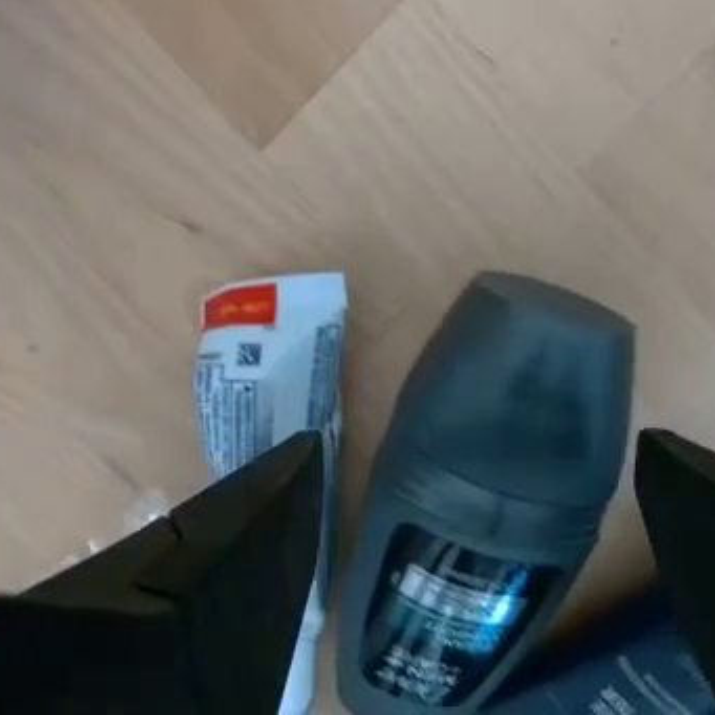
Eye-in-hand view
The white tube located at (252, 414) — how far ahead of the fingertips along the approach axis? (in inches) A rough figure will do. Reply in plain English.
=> Projected onto the approach axis, the distance from the fingertips to the white tube located at (252, 414) comes to 1 inch.
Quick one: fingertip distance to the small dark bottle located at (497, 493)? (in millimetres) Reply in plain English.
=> Straight-line range from the fingertips to the small dark bottle located at (497, 493): 9 millimetres.
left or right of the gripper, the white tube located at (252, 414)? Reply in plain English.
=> The white tube located at (252, 414) is positioned to the gripper's left.
